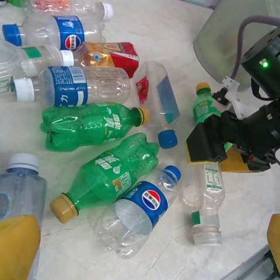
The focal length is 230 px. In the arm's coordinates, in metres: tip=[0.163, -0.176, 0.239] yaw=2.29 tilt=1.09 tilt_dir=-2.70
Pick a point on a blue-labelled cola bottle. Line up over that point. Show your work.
Blue-labelled cola bottle: pixel (143, 207)
Going straight down, the gripper lands at: (58, 265)
Error right in the image: about 0.076 m
Error up in the image: about 0.061 m
Image right, in the arm's axes = (cos(yaw), sin(yaw)) = (cos(2.29), sin(2.29)) = (-0.659, 0.752)
Image up, in the arm's axes = (-sin(yaw), cos(yaw)) = (-0.752, -0.659)
Move = error right * image right + error up * image up = 0.076 * (-0.659, 0.752) + 0.061 * (-0.752, -0.659) = (-0.096, 0.017) m
Target = tip + move = (0.163, -0.176) + (-0.096, 0.017) = (0.067, -0.159) m
Length of the move = sqrt((-0.096)^2 + 0.017^2) = 0.097 m
Lined up to begin with (within 0.02 m)? 0.097 >= 0.02, so no
